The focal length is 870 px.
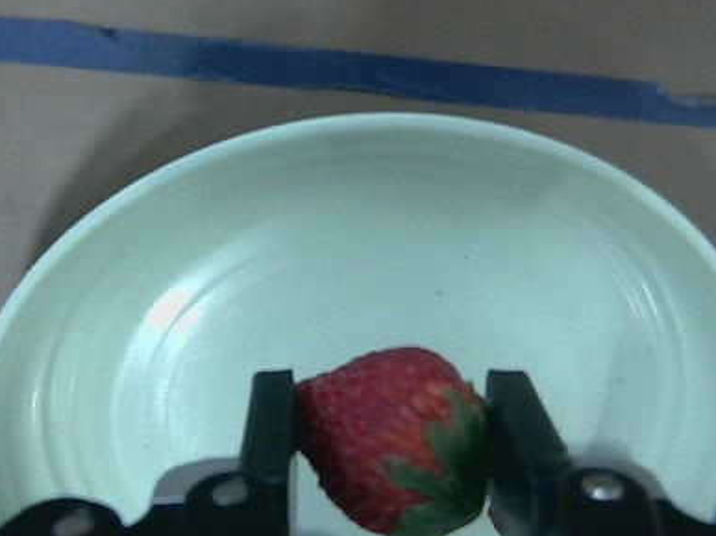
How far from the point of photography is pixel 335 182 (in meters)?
0.187

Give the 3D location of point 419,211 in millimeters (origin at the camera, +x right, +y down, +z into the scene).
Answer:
(14, -13, 197)

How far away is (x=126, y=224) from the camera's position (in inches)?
7.05

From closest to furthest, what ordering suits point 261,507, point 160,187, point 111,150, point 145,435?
point 261,507 → point 160,187 → point 111,150 → point 145,435

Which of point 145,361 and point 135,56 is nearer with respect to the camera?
point 135,56

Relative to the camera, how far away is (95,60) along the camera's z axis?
0.183 meters

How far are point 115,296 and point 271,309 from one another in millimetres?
37

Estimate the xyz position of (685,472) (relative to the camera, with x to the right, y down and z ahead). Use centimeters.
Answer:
(8.7, 5.4, 23.7)

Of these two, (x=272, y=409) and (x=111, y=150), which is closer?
(x=272, y=409)

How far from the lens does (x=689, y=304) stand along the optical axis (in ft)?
0.675

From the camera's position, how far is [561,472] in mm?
121

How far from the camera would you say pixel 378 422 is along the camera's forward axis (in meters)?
0.146

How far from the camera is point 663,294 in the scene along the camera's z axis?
0.679ft

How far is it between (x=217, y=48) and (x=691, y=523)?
0.129 metres

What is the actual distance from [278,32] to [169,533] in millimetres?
114

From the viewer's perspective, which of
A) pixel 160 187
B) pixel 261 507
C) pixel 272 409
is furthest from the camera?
pixel 160 187

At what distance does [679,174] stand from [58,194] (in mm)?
147

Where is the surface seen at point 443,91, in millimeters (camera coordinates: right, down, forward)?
(19, -40, 193)

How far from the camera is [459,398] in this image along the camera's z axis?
14.9 centimetres

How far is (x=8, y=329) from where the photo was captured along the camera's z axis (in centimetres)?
18.6

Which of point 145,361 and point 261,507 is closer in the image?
point 261,507

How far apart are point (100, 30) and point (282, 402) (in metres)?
0.092

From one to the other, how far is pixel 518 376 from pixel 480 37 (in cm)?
7.7
